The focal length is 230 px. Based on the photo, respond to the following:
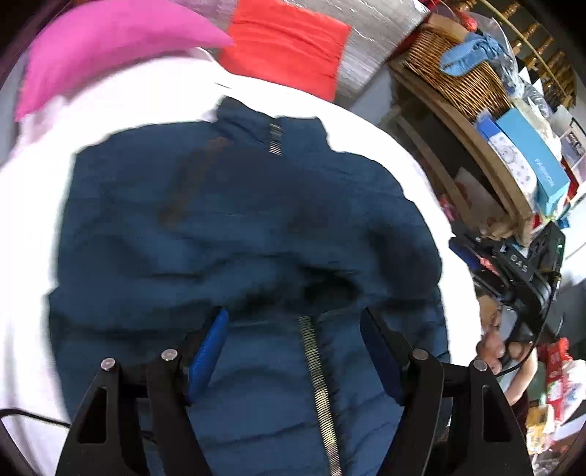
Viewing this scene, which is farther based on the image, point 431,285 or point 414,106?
point 414,106

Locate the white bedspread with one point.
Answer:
[121, 99]

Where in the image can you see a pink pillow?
(106, 48)

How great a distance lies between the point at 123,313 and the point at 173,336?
4.3 cm

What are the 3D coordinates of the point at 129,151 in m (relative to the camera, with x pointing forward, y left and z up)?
(0.166, 0.164, 0.101)

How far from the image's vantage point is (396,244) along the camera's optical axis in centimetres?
27.2

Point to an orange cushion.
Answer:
(289, 44)

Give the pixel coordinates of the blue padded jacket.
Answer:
[234, 220]

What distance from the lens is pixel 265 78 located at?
1.542 ft

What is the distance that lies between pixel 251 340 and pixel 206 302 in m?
0.046

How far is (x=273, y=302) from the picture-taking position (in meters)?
0.187

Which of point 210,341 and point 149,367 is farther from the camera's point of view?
point 210,341

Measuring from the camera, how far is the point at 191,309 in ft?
0.511

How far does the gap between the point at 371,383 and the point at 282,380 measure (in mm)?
92

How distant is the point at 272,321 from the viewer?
0.181m

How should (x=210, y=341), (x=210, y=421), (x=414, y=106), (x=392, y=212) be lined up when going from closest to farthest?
(x=210, y=341), (x=210, y=421), (x=392, y=212), (x=414, y=106)

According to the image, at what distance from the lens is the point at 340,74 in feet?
2.239

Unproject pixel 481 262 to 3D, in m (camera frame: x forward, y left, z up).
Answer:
(0.201, -0.229, -0.013)

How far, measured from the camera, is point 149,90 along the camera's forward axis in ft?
0.828

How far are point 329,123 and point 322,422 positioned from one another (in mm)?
535

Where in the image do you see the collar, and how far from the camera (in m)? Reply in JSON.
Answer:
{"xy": [271, 121], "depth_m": 0.238}

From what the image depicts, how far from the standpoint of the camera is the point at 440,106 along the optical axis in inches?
19.37
